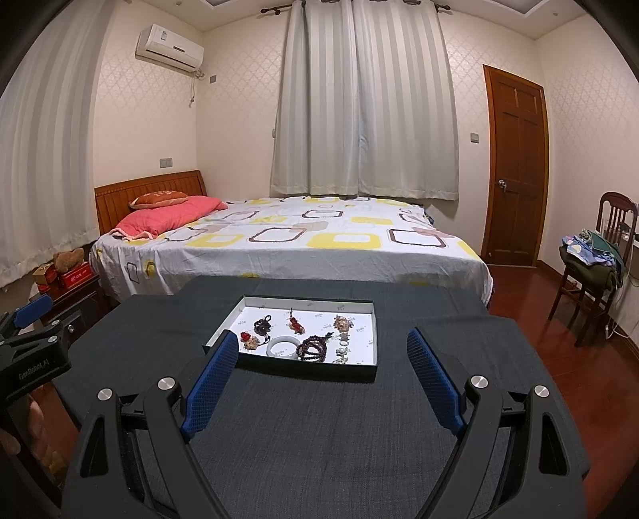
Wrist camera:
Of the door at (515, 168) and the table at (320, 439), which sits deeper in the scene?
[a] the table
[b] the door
b

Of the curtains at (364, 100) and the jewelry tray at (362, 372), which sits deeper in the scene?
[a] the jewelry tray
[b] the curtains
b

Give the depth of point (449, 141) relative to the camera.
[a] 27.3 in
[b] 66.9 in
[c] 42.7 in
b

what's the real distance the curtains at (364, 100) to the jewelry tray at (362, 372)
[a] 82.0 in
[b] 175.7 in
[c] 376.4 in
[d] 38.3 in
a

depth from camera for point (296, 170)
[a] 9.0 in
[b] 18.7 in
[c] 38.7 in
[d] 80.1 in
d

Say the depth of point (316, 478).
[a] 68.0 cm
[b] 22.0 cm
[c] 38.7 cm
b

